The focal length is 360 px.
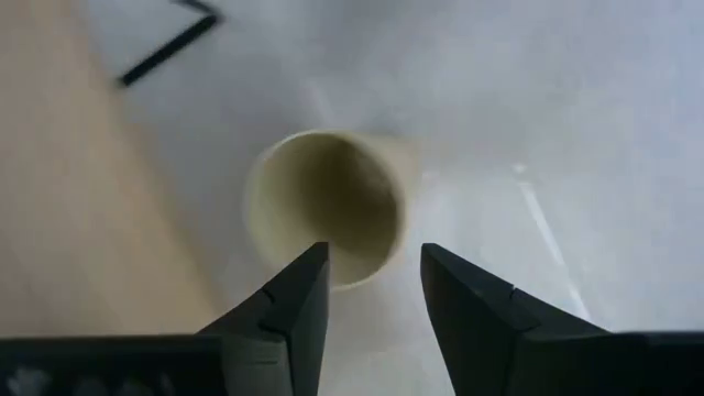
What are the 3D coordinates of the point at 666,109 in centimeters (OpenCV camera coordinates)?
(21.3, -6.0, 23.9)

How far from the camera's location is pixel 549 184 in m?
0.27

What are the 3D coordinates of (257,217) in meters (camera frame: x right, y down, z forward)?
(-0.047, 0.009, 0.182)

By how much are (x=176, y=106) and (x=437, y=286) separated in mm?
323

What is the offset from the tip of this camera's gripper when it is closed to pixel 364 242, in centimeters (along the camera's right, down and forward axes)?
(-0.2, 0.8, 10.8)

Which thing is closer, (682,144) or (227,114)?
(682,144)

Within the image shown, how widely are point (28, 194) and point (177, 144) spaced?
15.5cm

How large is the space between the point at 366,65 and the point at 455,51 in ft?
0.22

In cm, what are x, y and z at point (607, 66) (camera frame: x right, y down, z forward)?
(17.7, -9.1, 24.2)

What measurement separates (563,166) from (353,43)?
0.607ft

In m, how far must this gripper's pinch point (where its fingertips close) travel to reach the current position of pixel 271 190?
0.10

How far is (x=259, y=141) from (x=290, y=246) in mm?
159

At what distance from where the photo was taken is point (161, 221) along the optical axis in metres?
0.18

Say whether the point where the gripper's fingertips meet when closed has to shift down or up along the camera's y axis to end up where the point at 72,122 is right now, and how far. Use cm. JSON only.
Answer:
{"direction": "up", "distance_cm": 5.7}

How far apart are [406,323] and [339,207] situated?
0.476 feet

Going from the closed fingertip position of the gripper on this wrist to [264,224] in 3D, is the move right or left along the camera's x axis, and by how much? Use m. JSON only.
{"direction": "left", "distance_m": 0.055}

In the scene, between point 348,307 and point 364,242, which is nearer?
point 364,242

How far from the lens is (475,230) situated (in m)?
0.29

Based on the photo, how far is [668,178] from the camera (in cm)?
24.7

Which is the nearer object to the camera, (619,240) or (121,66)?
(619,240)

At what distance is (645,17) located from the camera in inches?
9.11

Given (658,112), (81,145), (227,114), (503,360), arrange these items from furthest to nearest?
(227,114) → (658,112) → (81,145) → (503,360)

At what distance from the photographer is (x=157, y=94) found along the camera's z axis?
0.34 metres

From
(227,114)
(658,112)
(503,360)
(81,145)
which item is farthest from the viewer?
(227,114)

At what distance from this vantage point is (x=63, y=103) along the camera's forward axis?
175mm

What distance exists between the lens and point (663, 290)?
0.863ft

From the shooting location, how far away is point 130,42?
334 millimetres
